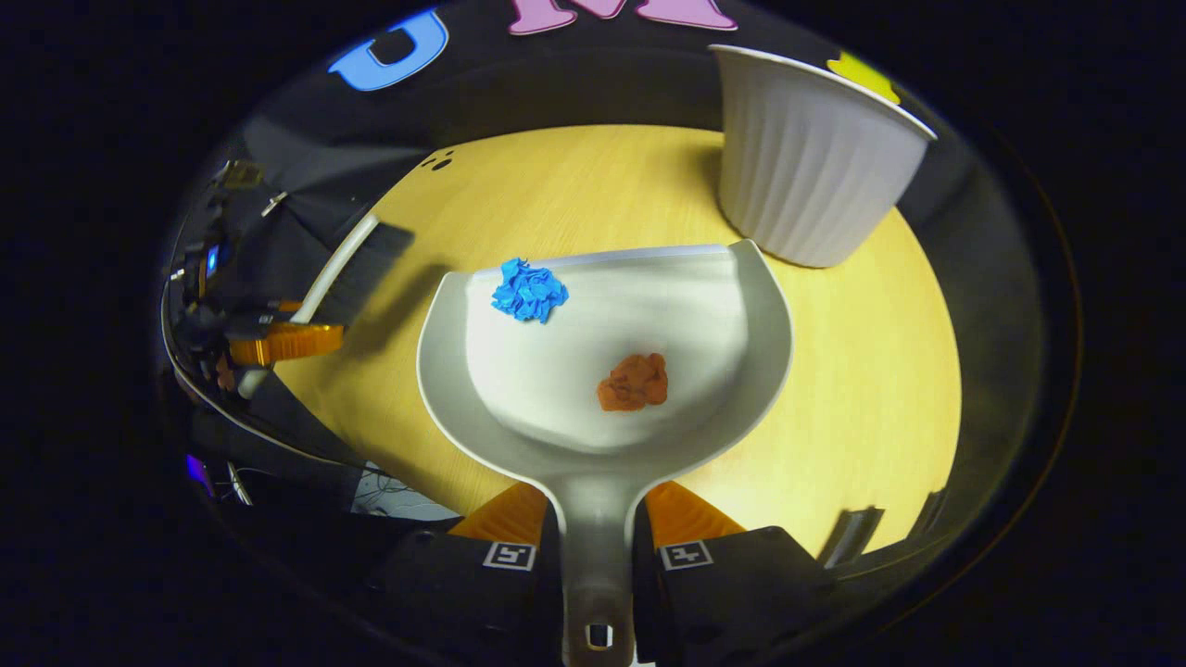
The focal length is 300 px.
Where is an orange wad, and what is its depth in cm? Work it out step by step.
Location: (634, 382)
Edges: (598, 387), (667, 377)
Apparent span = sqrt((667 - 598)^2 + (387 - 377)^2) = 70 px
Real span: about 3.9 cm
Depth = focal length * real span / apparent span = 300 * 3.9 / 70 = 16.7 cm
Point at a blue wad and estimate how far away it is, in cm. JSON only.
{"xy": [529, 290], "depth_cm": 17.9}
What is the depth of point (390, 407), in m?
0.207
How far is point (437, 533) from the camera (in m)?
0.064
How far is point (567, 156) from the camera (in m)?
0.315
